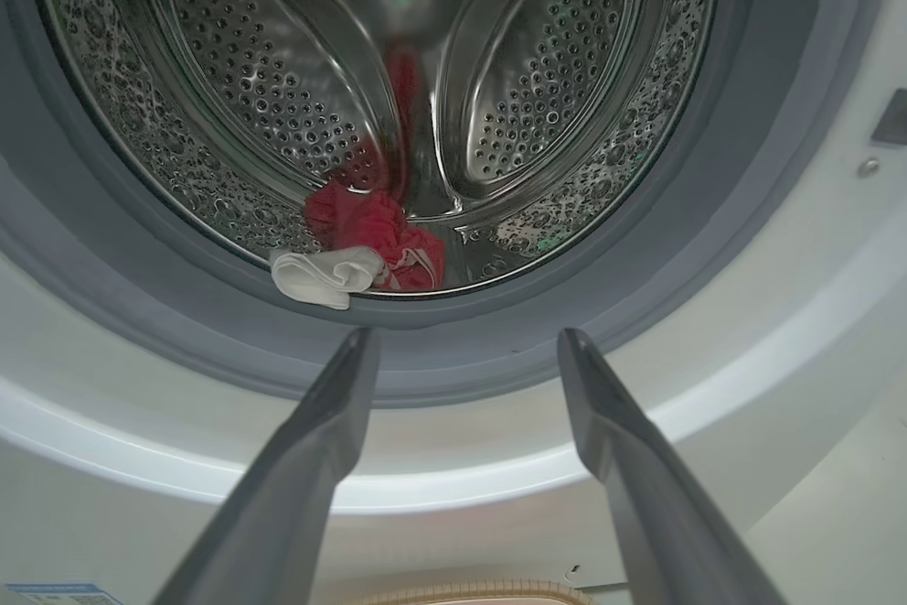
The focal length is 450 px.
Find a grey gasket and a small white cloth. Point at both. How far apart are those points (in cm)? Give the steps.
Grey gasket: at (531, 311), depth ≈ 22.1 cm
Small white cloth: at (326, 276), depth ≈ 24.2 cm
Offset across the image ≈ 11.0 cm
Depth offset = 24.2 − 22.1 = 2.1 cm
Distance = √(offset across the image² + depth offset²) = √(11.0² + 2.1²) = 11.2 cm
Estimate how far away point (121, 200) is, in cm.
17.8
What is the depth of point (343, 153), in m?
0.48
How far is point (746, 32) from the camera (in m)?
0.15
